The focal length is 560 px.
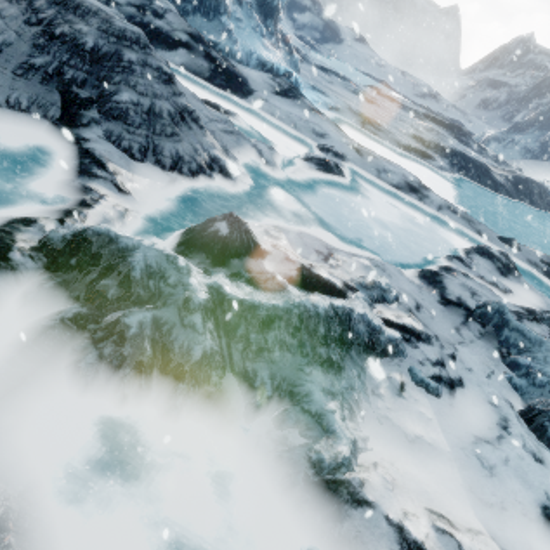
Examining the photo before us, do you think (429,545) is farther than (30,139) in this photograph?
No

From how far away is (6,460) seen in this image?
3.98 metres

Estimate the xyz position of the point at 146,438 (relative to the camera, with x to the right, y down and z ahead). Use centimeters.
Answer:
(-97, 121, 478)

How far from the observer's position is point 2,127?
7.52 metres

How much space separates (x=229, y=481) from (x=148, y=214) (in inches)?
153

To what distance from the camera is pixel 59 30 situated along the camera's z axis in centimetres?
878

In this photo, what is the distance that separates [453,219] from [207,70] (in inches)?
335

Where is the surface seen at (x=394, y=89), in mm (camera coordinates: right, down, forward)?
(14429, -22375, 63009)

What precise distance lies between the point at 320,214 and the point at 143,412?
7309mm

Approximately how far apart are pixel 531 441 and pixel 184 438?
14.2ft

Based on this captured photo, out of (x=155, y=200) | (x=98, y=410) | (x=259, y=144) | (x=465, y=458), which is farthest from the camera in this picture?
(x=259, y=144)

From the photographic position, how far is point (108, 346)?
16.0ft

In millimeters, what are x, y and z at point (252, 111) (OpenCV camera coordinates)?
(-640, -4754, 15649)

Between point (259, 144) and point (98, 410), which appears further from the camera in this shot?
point (259, 144)

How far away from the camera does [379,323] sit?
23.2ft

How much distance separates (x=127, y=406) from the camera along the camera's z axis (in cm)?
478

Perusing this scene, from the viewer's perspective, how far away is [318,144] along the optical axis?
15648 mm

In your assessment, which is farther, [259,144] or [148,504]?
[259,144]

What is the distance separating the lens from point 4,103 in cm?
780

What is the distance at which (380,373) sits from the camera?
657cm

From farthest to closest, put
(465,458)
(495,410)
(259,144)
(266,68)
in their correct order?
(266,68) > (259,144) > (495,410) > (465,458)

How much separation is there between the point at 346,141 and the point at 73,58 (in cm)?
982

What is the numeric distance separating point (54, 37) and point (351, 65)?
63057 millimetres
